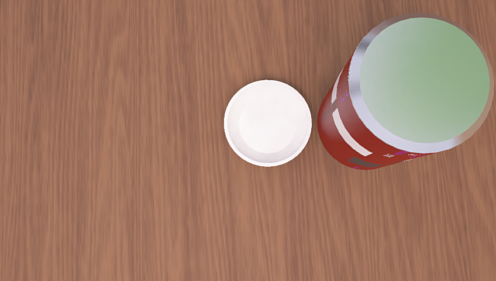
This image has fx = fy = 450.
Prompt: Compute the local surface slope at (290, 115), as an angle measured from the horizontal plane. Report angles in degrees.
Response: 1

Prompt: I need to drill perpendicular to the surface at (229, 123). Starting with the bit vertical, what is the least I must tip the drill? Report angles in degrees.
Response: 50

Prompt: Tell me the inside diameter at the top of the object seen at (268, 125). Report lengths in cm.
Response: 5.6

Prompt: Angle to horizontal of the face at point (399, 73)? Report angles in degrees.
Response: 0

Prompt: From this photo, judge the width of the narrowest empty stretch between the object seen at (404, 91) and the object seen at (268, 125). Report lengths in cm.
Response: 0.5

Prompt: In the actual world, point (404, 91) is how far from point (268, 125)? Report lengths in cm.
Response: 13.3

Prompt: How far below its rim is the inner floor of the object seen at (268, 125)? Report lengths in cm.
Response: 0.8

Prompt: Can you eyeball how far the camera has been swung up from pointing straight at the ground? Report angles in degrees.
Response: 8

